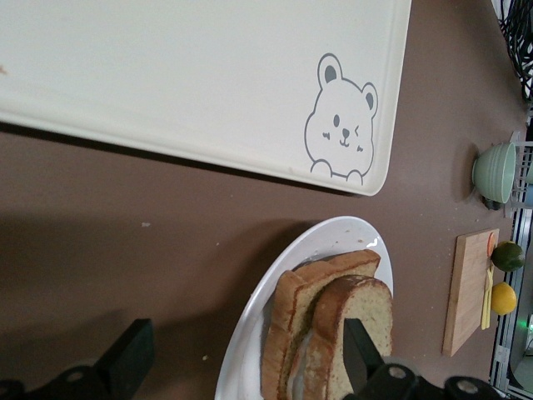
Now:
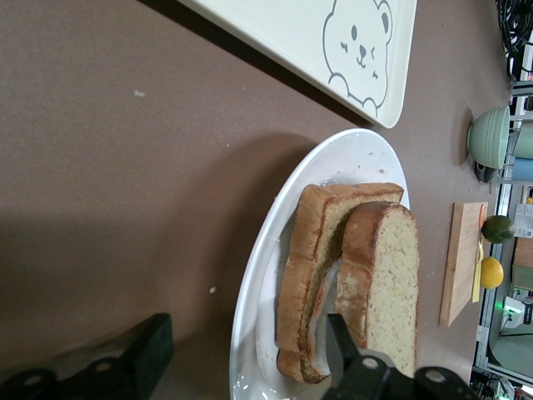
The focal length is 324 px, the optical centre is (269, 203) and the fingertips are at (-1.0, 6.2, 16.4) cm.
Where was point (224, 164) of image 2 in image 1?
[216, 258]
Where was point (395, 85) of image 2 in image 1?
[381, 153]
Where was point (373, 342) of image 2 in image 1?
out of view
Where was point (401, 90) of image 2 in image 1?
[386, 157]
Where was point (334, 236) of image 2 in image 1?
[308, 310]
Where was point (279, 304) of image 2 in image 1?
[263, 363]
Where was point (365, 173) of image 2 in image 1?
[343, 245]
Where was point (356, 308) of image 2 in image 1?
[319, 379]
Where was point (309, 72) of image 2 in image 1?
[289, 173]
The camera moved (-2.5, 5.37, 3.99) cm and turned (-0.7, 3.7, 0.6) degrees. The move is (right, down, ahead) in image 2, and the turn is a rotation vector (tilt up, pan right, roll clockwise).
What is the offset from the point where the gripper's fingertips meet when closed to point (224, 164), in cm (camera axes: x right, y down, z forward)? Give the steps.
Same point in image 1: (216, 258)
Lens distortion: small
Corrected for the turn = (216, 258) rotated by (0.7, -3.7, -0.6) degrees = (195, 255)
Disparity in y = 255 - 164 = 91 px
Pixels from centre = 255 - 203 = 52 px
Depth = (focal length * move down - pixels from centre * move ahead) / disparity = (324 * 5.37 - 52 * 3.99) / 91 = (1739.88 - 207.48) / 91 = 1532.4 / 91 = 16.8 cm
Right of the camera = (x - centre x) * depth / focal length = (224 - 269) * 16.8 / 324 = -2.3 cm
Down from the camera = (y - centre y) * depth / focal length = (164 - 203) * 16.8 / 324 = -2.0 cm
Offset = (right, down, depth) - fingertips = (-2.3, -2.0, 16.8) - (-1.0, 6.2, 16.4) = (-1.3, -8.2, 0.4) cm
Between the fingers? no
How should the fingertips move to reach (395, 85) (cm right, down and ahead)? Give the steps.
Same point in image 1: (381, 153)
Lens distortion: small
Corrected for the turn = (381, 153) rotated by (0.7, -3.7, -0.6) degrees = (358, 149)
Disparity in y = 149 - 85 = 64 px
Pixels from centre = 149 - 203 = -54 px
Depth = (focal length * move down - pixels from centre * move ahead) / disparity = (324 * 5.37 - (-54) * 3.99) / 64 = (1739.88 - (-215.46)) / 64 = 1955.34 / 64 = 30.6 cm
Right of the camera: about 12.0 cm
Down from the camera: about -11.3 cm
Offset = (right, down, depth) - fingertips = (12.0, -11.3, 30.6) - (-1.0, 6.2, 16.4) = (13.0, -17.5, 14.2) cm
Between the fingers? no
